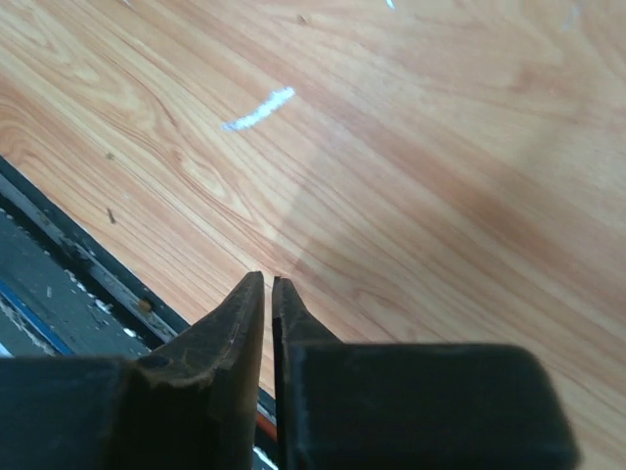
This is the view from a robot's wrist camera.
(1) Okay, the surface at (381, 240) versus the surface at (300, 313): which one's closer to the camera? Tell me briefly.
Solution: That would be the surface at (300, 313).
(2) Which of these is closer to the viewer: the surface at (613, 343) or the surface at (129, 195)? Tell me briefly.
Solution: the surface at (613, 343)
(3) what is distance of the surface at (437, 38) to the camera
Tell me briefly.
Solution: It's about 119 millimetres away.
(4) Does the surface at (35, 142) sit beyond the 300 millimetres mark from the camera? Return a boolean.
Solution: false
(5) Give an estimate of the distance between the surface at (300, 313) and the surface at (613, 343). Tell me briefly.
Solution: Close to 91 millimetres.
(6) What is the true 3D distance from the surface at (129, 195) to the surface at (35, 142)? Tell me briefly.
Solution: Around 72 millimetres, point to point.
